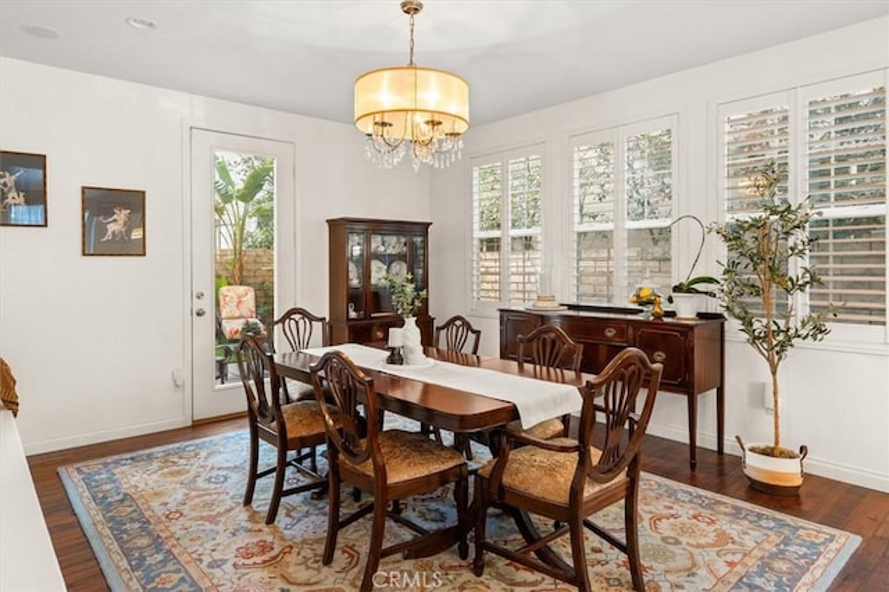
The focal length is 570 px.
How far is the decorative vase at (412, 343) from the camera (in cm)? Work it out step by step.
Edges: (408, 317), (416, 365)
Actual span: about 26.2 cm
Apparent span = sqrt((416 - 408)^2 + (365 - 317)^2) = 49 px
Distance = focal length * actual span / apparent span = 570 * 26.2 / 49 = 304.8 cm
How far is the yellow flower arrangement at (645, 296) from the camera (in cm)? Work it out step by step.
Edges: (630, 296), (662, 298)
Actual span: about 22.3 cm
Apparent span = sqrt((662 - 630)^2 + (298 - 296)^2) = 32 px
Distance = focal length * actual span / apparent span = 570 * 22.3 / 32 = 397.2 cm
